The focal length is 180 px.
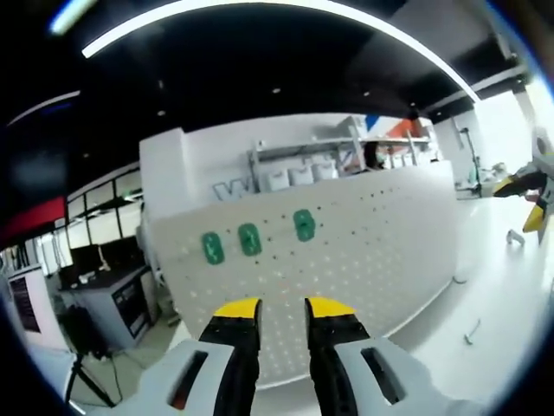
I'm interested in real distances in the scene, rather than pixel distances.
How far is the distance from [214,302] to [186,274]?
0.056 m

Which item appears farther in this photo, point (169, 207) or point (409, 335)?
point (169, 207)

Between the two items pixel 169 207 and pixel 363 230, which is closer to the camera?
pixel 363 230

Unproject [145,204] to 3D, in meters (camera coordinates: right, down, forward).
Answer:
(-1.899, -0.109, 2.111)

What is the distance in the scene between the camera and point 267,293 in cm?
24.6

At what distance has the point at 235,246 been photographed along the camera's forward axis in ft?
0.780

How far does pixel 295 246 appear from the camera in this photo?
0.254 metres

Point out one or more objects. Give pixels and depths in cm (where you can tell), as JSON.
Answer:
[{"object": "white perforated pegboard", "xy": [363, 252], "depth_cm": 27.7}, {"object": "white table", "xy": [506, 295]}]

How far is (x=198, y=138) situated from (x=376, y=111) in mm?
3444

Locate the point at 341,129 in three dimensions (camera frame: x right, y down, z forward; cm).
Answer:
(104.5, -139.1, 277.9)

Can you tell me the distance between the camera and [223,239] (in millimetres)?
235

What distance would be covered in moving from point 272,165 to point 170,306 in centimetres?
238.9

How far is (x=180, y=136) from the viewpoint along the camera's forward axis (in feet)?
7.400

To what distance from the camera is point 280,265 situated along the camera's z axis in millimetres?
250

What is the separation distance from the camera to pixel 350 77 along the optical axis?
202.5cm

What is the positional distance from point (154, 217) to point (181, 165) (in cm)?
82.4

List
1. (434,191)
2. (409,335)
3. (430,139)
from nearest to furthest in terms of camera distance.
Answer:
(409,335)
(434,191)
(430,139)

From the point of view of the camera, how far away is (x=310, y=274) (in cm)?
25.9
